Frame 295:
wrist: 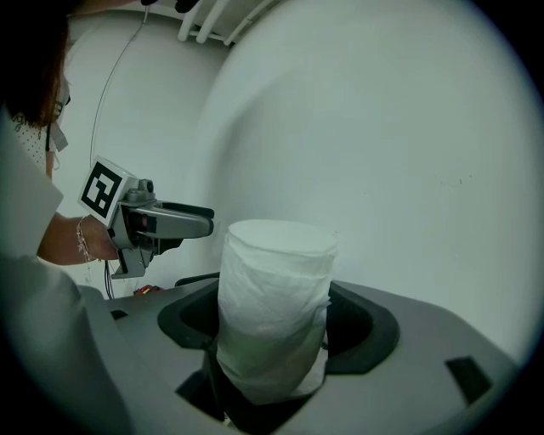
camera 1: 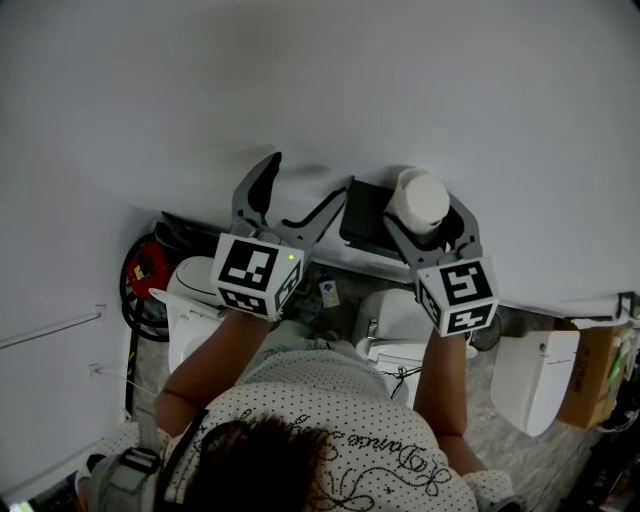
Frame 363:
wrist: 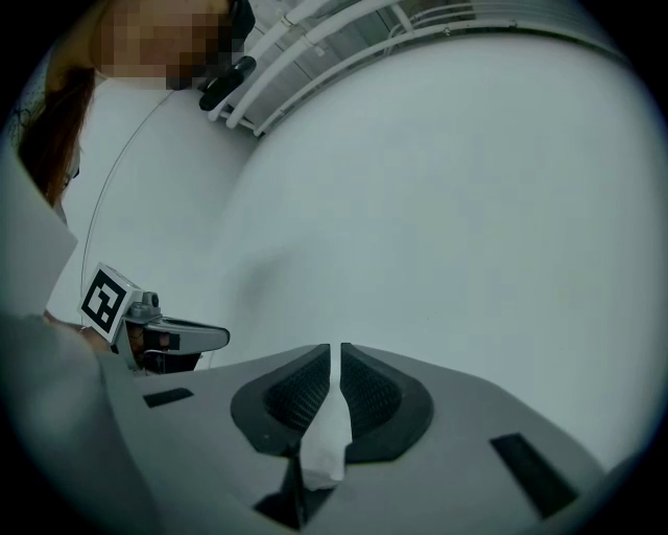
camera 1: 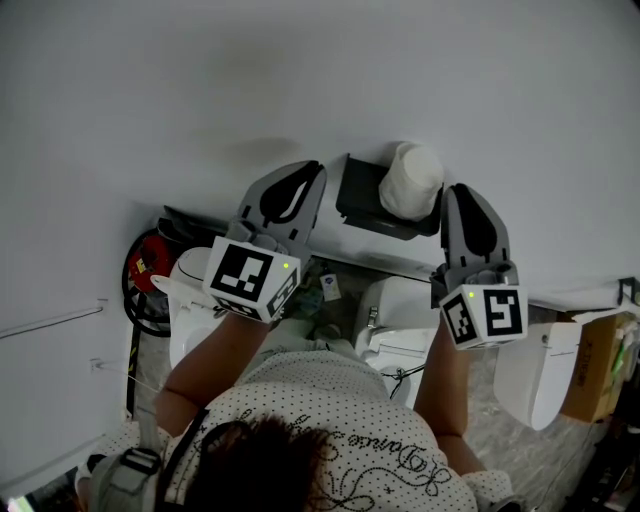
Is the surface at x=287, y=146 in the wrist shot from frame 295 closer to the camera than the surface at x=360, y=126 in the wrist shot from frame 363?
yes
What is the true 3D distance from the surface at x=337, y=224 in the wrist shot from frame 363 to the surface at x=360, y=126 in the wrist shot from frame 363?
24.2 centimeters
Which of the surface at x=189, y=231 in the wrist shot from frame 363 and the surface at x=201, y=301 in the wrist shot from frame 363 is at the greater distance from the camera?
the surface at x=189, y=231 in the wrist shot from frame 363
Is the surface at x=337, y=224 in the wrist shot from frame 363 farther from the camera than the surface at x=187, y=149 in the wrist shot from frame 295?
no
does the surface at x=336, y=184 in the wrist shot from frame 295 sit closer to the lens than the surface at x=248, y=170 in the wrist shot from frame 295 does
yes
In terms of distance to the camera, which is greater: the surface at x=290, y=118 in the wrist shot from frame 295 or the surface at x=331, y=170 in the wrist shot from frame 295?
the surface at x=290, y=118 in the wrist shot from frame 295
